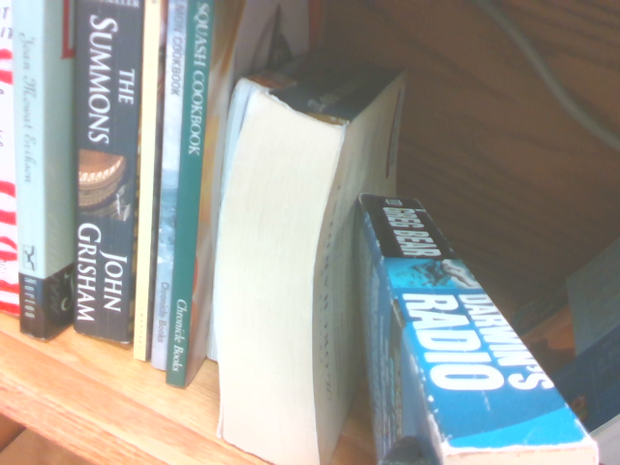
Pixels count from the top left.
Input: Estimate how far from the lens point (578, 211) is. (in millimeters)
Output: 483 millimeters
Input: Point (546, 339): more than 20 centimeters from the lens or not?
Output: yes
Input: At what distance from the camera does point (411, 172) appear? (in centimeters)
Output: 50.6 centimeters
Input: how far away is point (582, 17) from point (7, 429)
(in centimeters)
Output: 60.8 centimeters
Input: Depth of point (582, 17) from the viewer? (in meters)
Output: 0.441 meters
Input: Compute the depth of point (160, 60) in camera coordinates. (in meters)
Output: 0.213 meters
